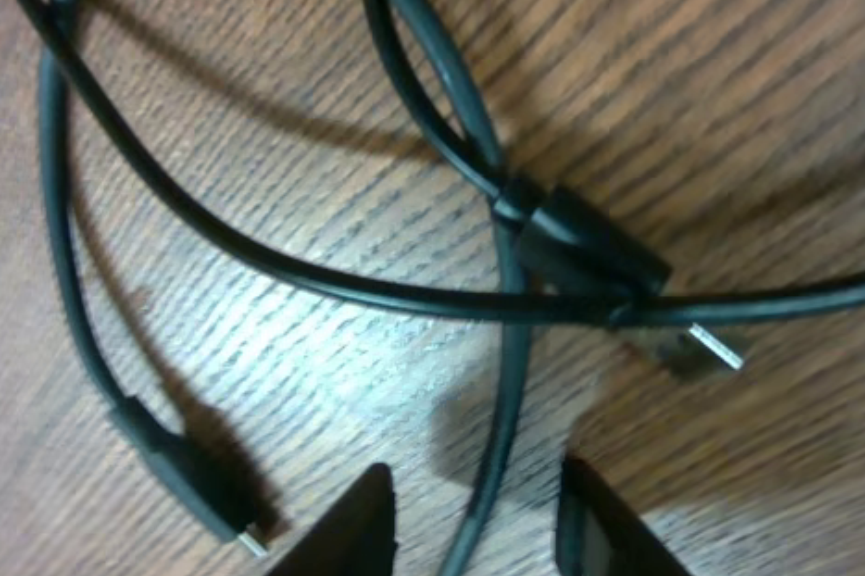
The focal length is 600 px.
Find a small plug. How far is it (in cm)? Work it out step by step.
Pixel: (208, 489)
Edges: (122, 404), (264, 545)
Size in the image = √((264 - 122)² + (545 - 404)²) = 200 px
Physical size ≈ 4.0 cm
Depth = focal length × physical size / size in the image = 600 × 4.0 / 200 = 12.0 cm
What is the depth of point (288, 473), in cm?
11.5
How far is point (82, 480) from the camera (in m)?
0.137
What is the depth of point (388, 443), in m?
0.105
